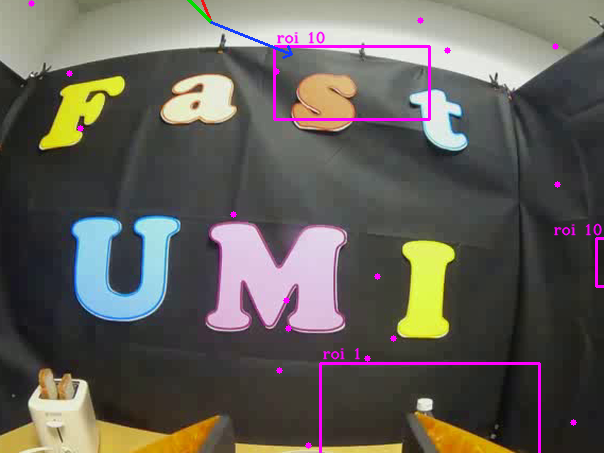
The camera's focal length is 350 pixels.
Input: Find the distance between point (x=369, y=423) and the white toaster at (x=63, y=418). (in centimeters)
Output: 74.3 cm
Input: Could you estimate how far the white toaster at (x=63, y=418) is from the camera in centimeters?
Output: 44.3 cm
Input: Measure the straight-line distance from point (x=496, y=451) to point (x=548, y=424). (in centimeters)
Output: 99.7 cm
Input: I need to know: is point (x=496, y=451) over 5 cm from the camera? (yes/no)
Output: yes
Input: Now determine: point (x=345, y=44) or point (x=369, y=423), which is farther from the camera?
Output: point (x=345, y=44)
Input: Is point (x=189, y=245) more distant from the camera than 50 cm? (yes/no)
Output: yes
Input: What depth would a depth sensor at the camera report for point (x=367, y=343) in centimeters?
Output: 82.0 cm
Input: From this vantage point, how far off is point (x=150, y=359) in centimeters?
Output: 75.4 cm
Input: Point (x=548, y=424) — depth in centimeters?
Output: 63.6 cm
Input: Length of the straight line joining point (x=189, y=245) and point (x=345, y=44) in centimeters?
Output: 96.9 cm
